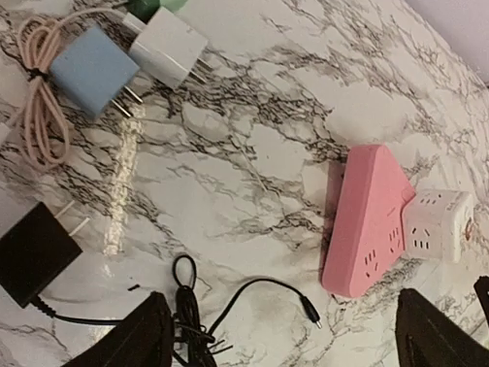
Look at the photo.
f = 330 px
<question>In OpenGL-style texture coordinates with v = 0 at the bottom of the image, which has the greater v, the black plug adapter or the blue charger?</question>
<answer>The blue charger.</answer>
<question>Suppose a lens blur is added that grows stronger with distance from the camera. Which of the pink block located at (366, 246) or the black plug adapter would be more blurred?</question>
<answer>The pink block.</answer>
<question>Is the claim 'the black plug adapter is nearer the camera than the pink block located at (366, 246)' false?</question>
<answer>No.</answer>
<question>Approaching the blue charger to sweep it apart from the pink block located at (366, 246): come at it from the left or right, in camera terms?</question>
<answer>Right.</answer>
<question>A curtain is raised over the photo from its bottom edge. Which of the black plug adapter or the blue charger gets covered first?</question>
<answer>The black plug adapter.</answer>
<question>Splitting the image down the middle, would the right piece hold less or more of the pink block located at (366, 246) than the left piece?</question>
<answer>More.</answer>
